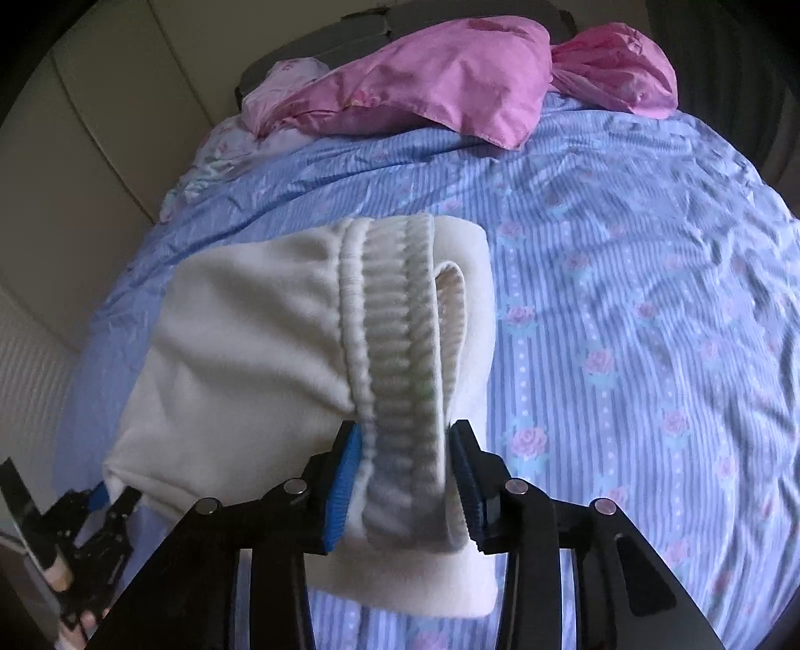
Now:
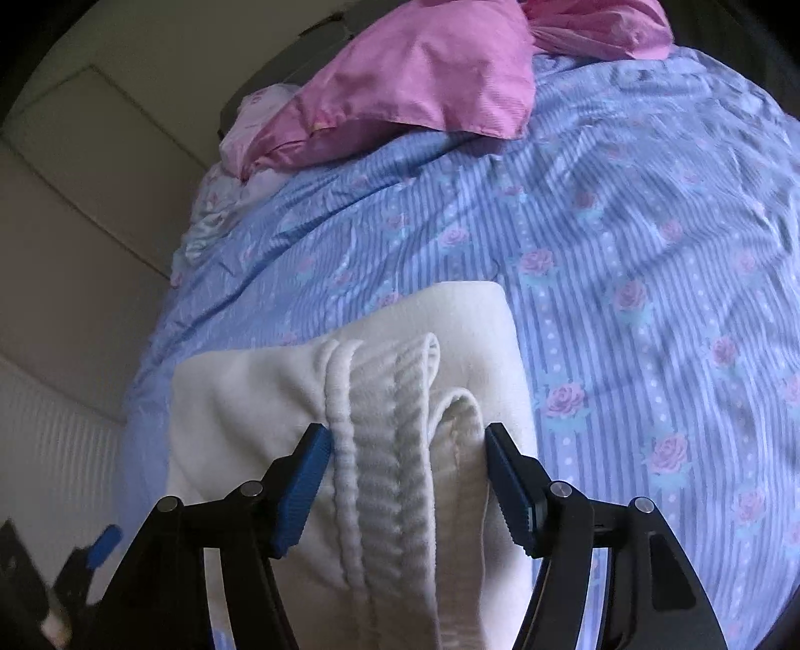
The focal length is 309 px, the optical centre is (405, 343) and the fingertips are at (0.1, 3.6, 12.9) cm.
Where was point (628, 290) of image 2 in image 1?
[575, 257]
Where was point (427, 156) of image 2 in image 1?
[440, 148]
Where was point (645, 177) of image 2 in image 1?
[606, 195]
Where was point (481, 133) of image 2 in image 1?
[488, 140]
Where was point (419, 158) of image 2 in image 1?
[433, 148]
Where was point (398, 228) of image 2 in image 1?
[408, 193]
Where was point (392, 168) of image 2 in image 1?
[409, 150]
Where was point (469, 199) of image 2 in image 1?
[467, 184]
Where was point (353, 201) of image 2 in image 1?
[370, 169]
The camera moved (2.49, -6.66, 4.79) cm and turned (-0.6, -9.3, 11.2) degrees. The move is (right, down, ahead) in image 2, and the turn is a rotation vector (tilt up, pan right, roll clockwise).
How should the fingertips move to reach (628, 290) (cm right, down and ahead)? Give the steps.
Same point in image 1: (575, 257)
Lens distortion: too large to triangulate
Estimated depth ≈ 13.7 cm
Right of the camera ≈ 12.5 cm
Down from the camera ≈ -3.0 cm
Offset = (right, down, depth) − fingertips = (12.5, -3.0, 13.7) − (0.1, 3.6, 12.9) = (12.4, -6.6, 0.8) cm
If I closed now, would that point be between the fingertips? no
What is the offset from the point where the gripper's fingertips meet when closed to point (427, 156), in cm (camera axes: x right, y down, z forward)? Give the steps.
Same point in image 1: (440, 148)
Lens distortion: too large to triangulate
Estimated depth ≈ 27.2 cm
Right of the camera ≈ 2.2 cm
Down from the camera ≈ -19.1 cm
Offset = (right, down, depth) − fingertips = (2.2, -19.1, 27.2) − (0.1, 3.6, 12.9) = (2.1, -22.7, 14.3) cm
If I closed now, would that point be between the fingertips? no
